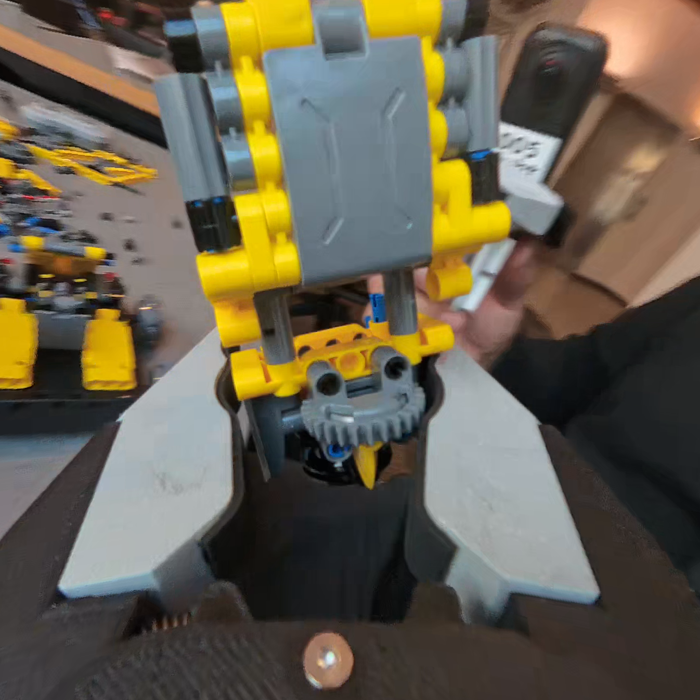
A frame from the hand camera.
Estimate the depth separation of the spot at (x=317, y=611) relative to the grey gear at (x=359, y=420). No need to be exact. Spell it out.
twenty-two centimetres
depth check: the spot at (x=269, y=355) vs the spot at (x=533, y=335), which is farther
the spot at (x=533, y=335)
From the camera's point of view, how much farther is the spot at (x=665, y=480) than the spot at (x=281, y=277)? No need to be exact. Spell it out.
seventeen centimetres
At what distance from the camera does the spot at (x=365, y=2) appear? No need to be exact. Spell it out.
six centimetres
